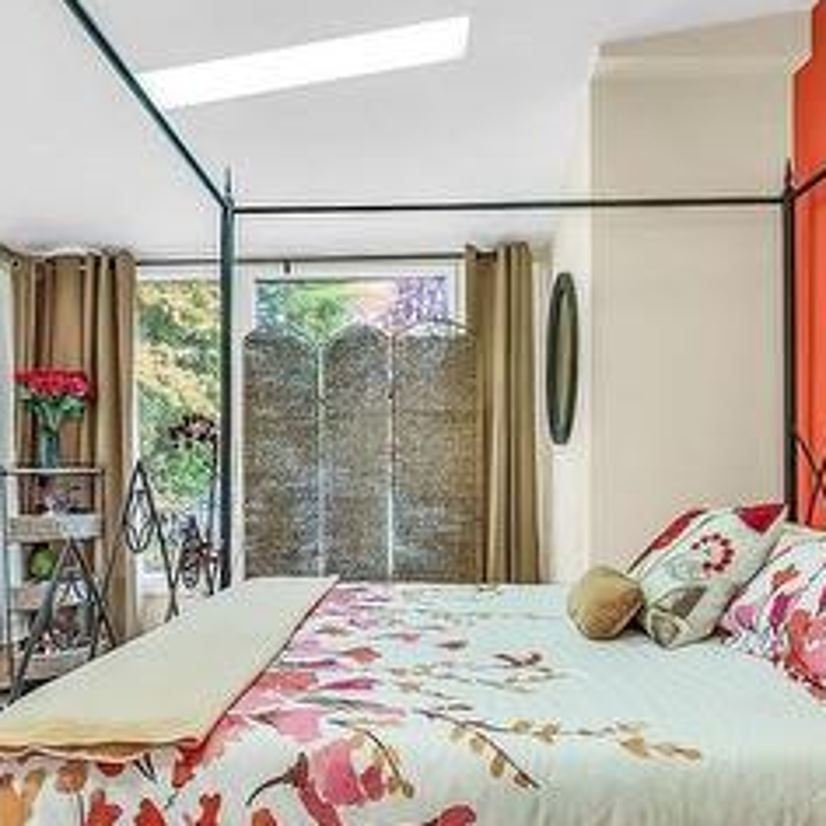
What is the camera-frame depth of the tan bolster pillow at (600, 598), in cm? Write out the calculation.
Edges: (567, 603), (642, 603)
True span across the line of sight ≈ 16.7 cm
Apparent span = 642 − 567 = 75 px
Focal length ≈ 880 px
Distance from the camera = focal length × true span ÷ apparent span = 880 × 16.7 ÷ 75 = 195.9 cm
